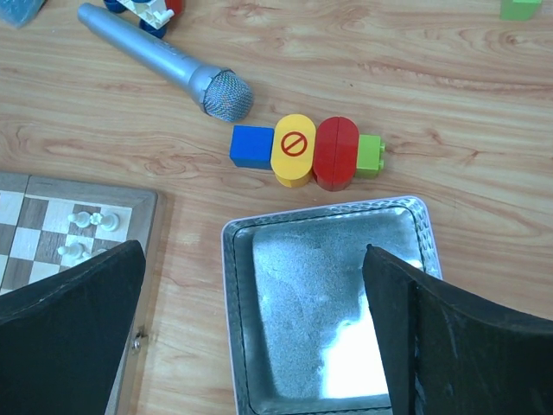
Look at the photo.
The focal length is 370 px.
1. How far apart sideways are the gripper tips and the metal tin @ (304, 354), and in what direction (inches)?
The left/right displacement of the metal tin @ (304, 354) relative to the tool tip is 1.6 inches right.
2. Report the depth value at the board @ (12, 233). Measure in inches.
In this image, the depth of the board @ (12, 233) is roughly 14.7 inches.
3. if the hand moves 0.7 inches straight ahead, does it still fall short of the metal tin @ (304, 354)
True or false?
true
